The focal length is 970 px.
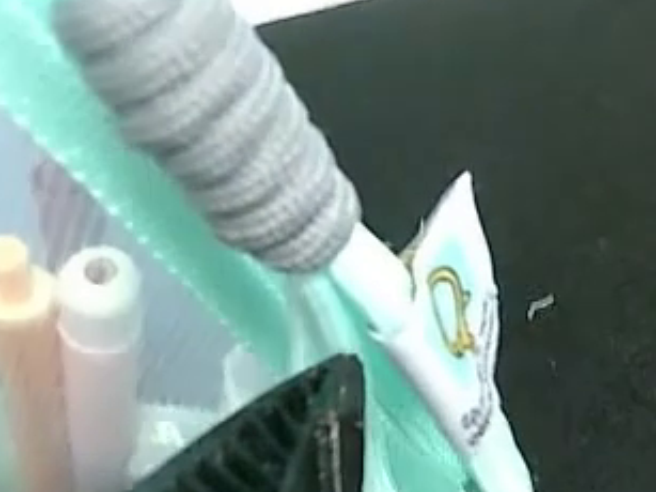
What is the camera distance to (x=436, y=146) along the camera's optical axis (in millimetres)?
356

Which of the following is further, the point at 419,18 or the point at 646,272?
the point at 419,18

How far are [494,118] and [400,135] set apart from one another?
0.038 meters

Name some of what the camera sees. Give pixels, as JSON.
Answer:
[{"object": "white tag", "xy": [454, 311]}]

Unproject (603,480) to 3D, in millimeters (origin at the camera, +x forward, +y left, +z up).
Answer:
(234, -68, -57)

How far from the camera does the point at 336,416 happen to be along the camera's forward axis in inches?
4.82

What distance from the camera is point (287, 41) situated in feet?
1.404

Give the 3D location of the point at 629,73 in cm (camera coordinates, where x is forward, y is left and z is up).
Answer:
(33.7, -10.7, 6.1)

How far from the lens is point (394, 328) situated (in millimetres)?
123

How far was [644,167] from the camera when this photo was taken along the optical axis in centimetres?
30.5

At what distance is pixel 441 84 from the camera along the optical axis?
0.377 meters

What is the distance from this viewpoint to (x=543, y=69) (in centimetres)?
35.7

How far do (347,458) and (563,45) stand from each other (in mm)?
271

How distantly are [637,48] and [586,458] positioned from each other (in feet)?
0.555

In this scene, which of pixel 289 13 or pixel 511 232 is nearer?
pixel 511 232

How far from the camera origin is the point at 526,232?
307 mm

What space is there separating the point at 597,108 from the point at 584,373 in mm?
113

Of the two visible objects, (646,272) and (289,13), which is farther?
(289,13)
